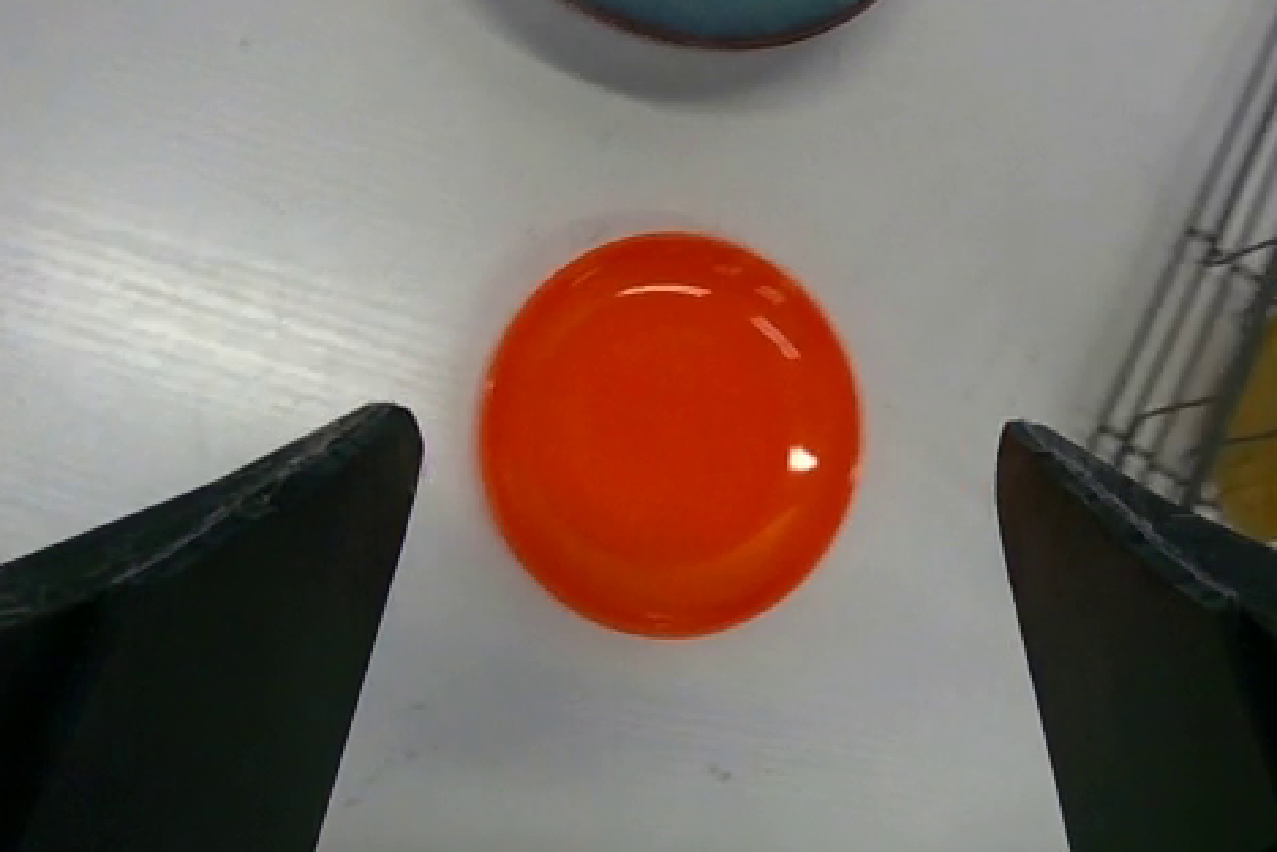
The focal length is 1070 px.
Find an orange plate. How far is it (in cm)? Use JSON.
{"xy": [665, 428], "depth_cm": 40.8}
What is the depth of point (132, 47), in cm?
35.7
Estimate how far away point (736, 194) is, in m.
0.434
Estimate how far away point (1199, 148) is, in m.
0.529
